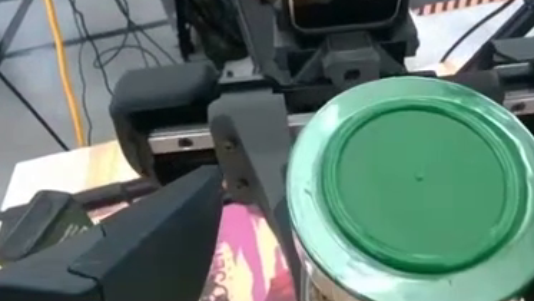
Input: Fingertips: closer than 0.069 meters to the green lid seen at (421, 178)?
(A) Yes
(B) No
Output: (A)
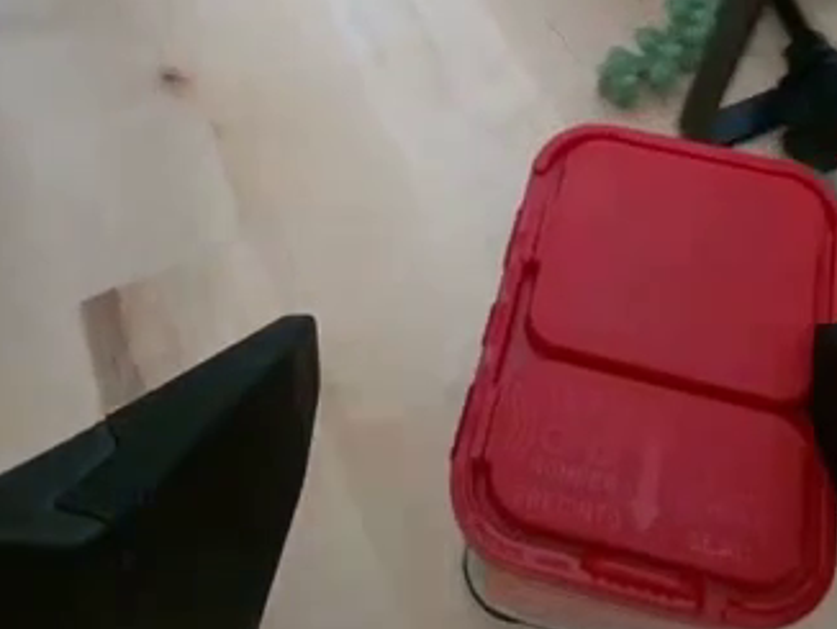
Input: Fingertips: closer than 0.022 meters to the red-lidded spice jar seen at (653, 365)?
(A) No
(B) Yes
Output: (B)
